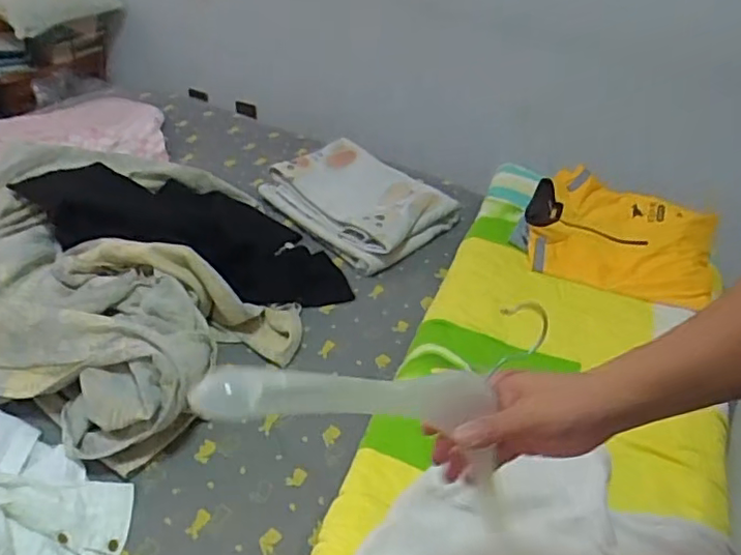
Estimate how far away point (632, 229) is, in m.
1.185
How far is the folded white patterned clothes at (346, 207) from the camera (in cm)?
136.7
